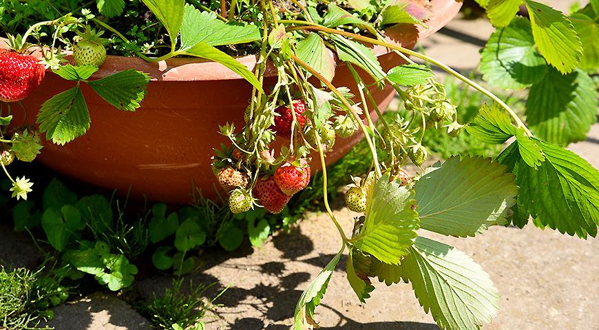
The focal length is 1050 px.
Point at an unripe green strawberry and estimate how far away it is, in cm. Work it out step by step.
Position in the image: (89, 49)
Endpoints: (87, 64), (93, 30)
Apparent size = √((93 - 87)² + (64 - 30)²) = 35 px
Real size ≈ 2.5 cm
Distance from the camera = focal length × real size / apparent size = 1050 × 2.5 / 35 = 75.0 cm
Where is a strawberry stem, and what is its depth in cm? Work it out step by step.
Position in the image: (417, 56)
Endpoints: (299, 20), (531, 132)
Apparent size = √((531 - 299)² + (132 - 20)²) = 258 px
Real size ≈ 19.5 cm
Distance from the camera = focal length × real size / apparent size = 1050 × 19.5 / 258 = 79.4 cm
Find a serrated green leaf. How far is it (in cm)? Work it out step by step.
Position in the image: (465, 196)
Endpoints: (419, 207), (514, 183)
Apparent size = √((514 - 419)² + (207 - 183)²) = 98 px
Real size ≈ 7.3 cm
Distance from the camera = focal length × real size / apparent size = 1050 × 7.3 / 98 = 78.2 cm
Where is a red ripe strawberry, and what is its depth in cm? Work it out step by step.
Position in the image: (270, 195)
Endpoints: (258, 179), (282, 210)
Apparent size = √((282 - 258)² + (210 - 179)²) = 39 px
Real size ≈ 2.8 cm
Distance from the camera = focal length × real size / apparent size = 1050 × 2.8 / 39 = 75.4 cm
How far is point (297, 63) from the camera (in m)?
0.779
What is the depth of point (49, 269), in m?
0.890
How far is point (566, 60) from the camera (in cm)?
86.9
